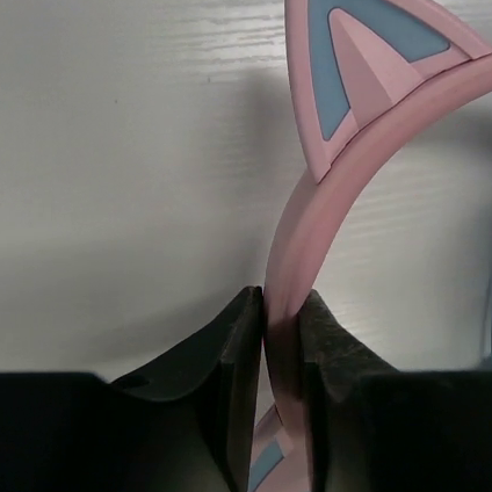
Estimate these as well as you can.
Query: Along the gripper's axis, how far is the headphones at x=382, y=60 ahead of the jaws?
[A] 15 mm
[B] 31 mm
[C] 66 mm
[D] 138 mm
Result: A
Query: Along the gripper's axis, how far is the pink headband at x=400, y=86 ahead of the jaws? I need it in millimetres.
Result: 13 mm.
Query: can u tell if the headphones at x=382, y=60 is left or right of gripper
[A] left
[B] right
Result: B
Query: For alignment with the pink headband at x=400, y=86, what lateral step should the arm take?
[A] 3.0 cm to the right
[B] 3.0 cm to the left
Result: A
